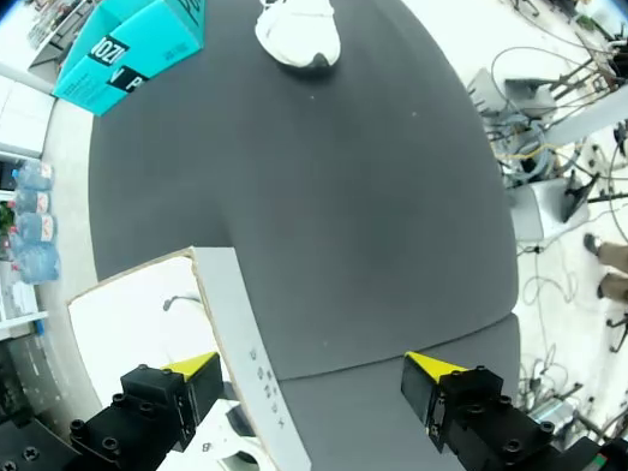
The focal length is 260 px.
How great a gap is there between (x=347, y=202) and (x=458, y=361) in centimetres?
26.9

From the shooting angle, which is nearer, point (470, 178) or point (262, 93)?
point (470, 178)

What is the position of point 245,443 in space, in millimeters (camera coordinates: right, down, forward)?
(-79, 234, 208)

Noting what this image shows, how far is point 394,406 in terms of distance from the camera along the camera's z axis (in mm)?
288

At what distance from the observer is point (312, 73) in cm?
32.4

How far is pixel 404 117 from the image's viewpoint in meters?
0.31

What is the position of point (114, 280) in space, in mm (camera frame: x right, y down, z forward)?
(-242, 47, 234)

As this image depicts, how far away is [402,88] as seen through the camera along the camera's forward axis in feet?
1.02

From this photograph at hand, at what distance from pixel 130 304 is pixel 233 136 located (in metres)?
0.31

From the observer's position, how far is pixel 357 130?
31.4 centimetres

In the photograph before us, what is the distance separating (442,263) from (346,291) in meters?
0.13

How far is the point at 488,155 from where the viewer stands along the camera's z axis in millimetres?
296

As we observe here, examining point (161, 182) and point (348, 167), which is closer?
point (348, 167)

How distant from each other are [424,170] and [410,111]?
9.0 centimetres

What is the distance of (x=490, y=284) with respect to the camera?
0.29m

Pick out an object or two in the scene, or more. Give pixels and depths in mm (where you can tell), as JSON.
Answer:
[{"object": "mat", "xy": [326, 208], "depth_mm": 312}, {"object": "white shoe", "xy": [299, 22]}]

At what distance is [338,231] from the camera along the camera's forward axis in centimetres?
30.9

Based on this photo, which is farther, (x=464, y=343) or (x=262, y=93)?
(x=262, y=93)
